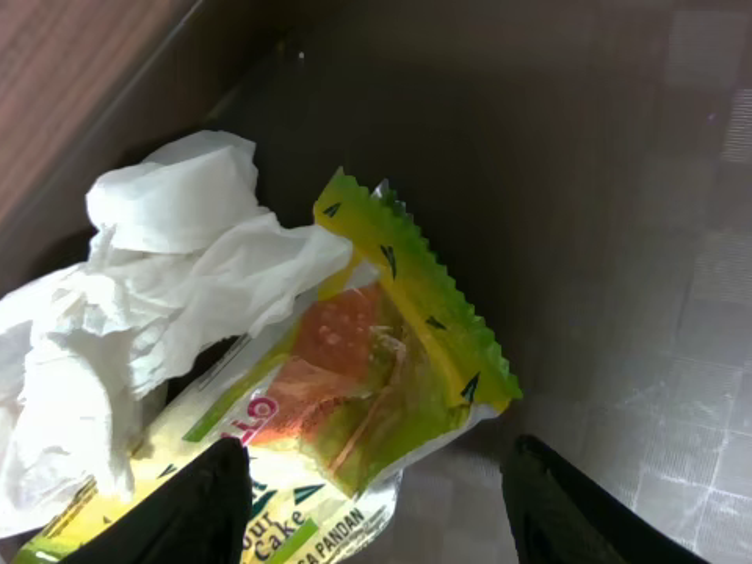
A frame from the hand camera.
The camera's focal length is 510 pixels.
In the image seen by the wrist camera, must the arm shift upward or downward to aim at the tissue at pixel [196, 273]? Answer in a sentence.
Move up in the image.
What forward distance along the approach axis separates the fingertips from the tissue? In centimeters, please. Tell me briefly.
About 1.9 cm along the axis.
Left or right of the gripper: the tissue? Tell me briefly.
Left, judging by the image.
